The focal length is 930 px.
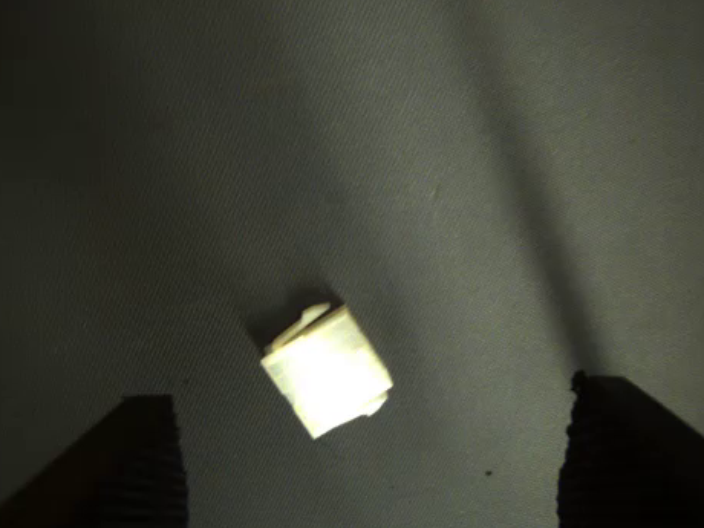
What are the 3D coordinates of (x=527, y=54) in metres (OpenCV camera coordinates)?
(0.033, -0.039, 0.177)

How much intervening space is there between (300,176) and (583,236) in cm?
5.8

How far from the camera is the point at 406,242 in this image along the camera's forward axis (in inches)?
7.31

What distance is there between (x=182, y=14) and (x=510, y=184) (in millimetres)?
69

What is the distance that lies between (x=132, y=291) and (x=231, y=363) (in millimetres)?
25

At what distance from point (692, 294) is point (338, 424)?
0.255 feet

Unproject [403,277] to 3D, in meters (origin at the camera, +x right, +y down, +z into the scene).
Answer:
(0.010, 0.003, 0.188)

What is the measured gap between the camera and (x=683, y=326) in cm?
19.2

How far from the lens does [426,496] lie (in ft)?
0.659

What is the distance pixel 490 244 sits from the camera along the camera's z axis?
186 millimetres

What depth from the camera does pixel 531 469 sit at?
0.200 meters

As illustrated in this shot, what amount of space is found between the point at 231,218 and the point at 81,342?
4.0 centimetres

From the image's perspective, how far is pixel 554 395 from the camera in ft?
0.640

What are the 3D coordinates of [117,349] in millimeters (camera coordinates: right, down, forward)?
(-48, 18, 190)

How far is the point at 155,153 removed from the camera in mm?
180

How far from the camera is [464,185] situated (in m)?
0.183

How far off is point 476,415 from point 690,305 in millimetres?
50

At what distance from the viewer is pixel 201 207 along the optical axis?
0.183 metres
